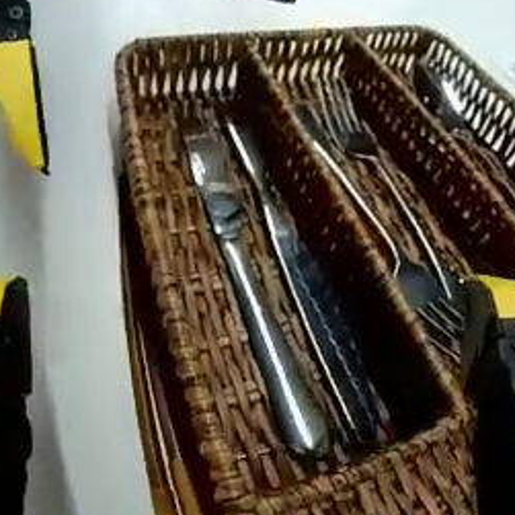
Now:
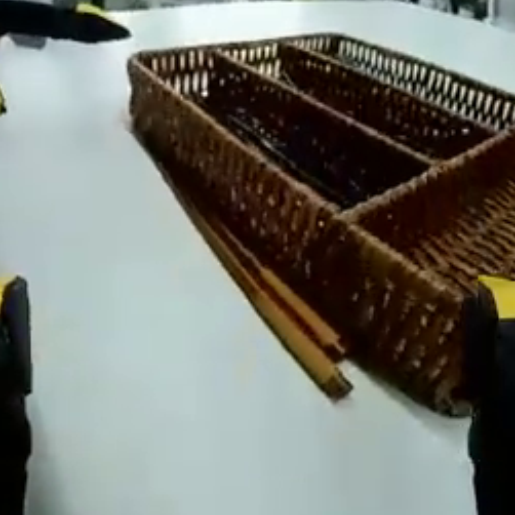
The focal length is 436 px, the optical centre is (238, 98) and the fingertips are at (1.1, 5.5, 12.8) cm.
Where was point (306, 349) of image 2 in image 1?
out of view
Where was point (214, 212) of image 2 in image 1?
[143, 314]
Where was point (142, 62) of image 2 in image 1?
[140, 54]
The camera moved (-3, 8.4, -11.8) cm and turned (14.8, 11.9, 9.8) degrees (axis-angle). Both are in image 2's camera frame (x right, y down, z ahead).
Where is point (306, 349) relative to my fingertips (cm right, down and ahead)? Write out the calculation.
In image 1: out of view, so can't triangulate
Depth by eye ≈ 15.2 cm
Right of the camera ≈ 2.7 cm
Down from the camera ≈ 10.1 cm
Offset = (right, down, depth) - fingertips = (2.7, 10.1, 15.2) - (1.1, 5.5, 12.8) = (1.6, 4.6, 2.4) cm
If I closed now, would that point be between the fingertips? no
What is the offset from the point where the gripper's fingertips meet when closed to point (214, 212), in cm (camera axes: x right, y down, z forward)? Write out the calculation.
In image 1: (143, 314)
Lens distortion: too large to triangulate
Depth by eye ≈ 24.1 cm
Right of the camera ≈ -1.4 cm
Down from the camera ≈ 6.5 cm
Offset = (right, down, depth) - fingertips = (-1.4, 6.5, 24.1) - (1.1, 5.5, 12.8) = (-2.5, 1.0, 11.3) cm
If I closed now, would that point be between the fingertips? no
